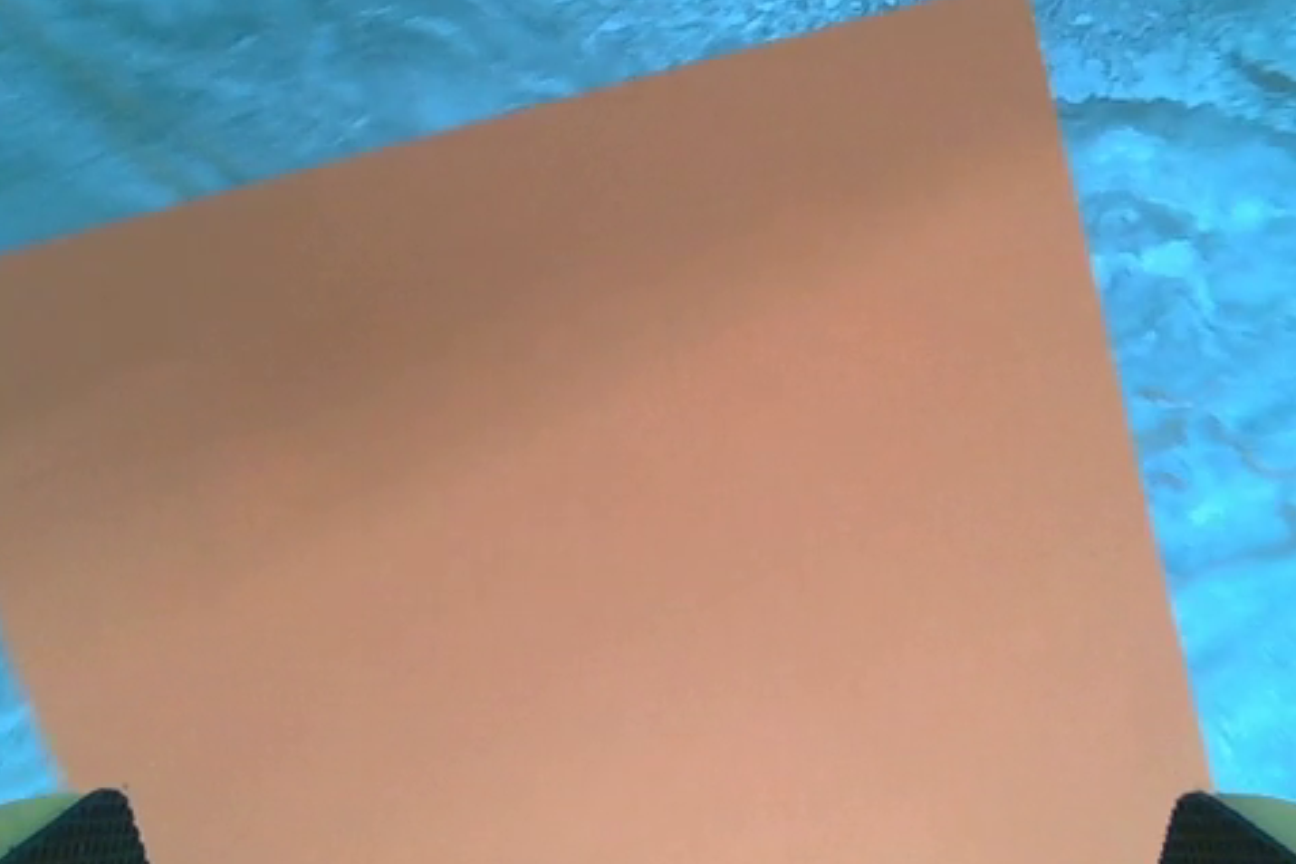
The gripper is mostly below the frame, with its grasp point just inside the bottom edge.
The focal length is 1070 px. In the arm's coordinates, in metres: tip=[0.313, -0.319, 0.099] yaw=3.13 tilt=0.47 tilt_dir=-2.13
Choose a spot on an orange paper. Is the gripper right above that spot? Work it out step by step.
Orange paper: pixel (571, 544)
Where the gripper would land: (521, 642)
Gap right in the picture ≈ 0.009 m
Gap up in the picture ≈ 0.016 m
Picture right, in the arm's axes = (cos(yaw), sin(yaw)) = (cos(3.13), sin(3.13)) = (-1.000, 0.012)
Picture up, in the arm's axes = (-sin(yaw), cos(yaw)) = (-0.012, -1.000)
Move = gap right · picture right + gap up · picture up = 0.009 · (-1.000, 0.012) + 0.016 · (-0.012, -1.000) = (-0.009, -0.016) m
Goal = tip + move = (0.313, -0.319) + (-0.009, -0.016) = (0.304, -0.335) m
Length of the move = √((-0.009)² + (-0.016)²) = 0.018 m
Lined up (within 0.02 m)? 0.018 < 0.02, so yes
